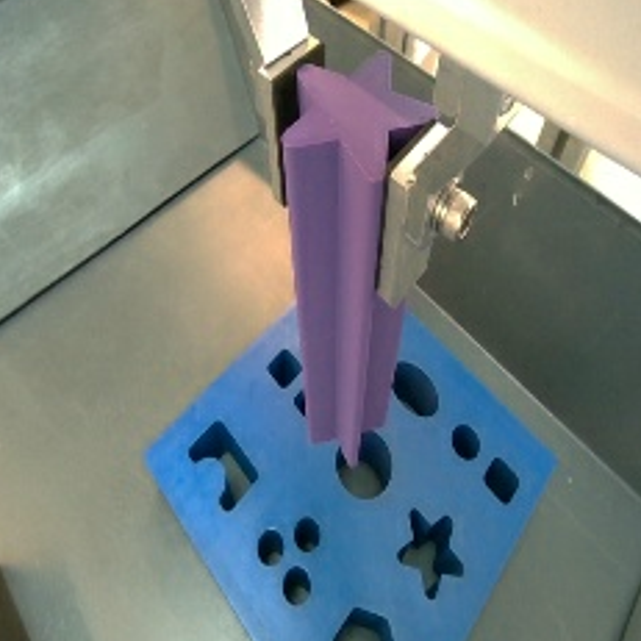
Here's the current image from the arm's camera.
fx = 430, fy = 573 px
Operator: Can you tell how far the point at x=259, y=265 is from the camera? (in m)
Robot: About 0.485 m.
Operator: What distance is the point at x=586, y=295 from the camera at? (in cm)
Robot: 35.2 cm.
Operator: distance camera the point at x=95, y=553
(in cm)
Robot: About 34.6 cm from the camera.
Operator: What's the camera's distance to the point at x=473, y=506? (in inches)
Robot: The point at x=473, y=506 sits about 12.7 in away.
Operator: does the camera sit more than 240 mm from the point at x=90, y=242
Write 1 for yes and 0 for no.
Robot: 1
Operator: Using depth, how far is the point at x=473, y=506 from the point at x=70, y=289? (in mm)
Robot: About 425 mm.
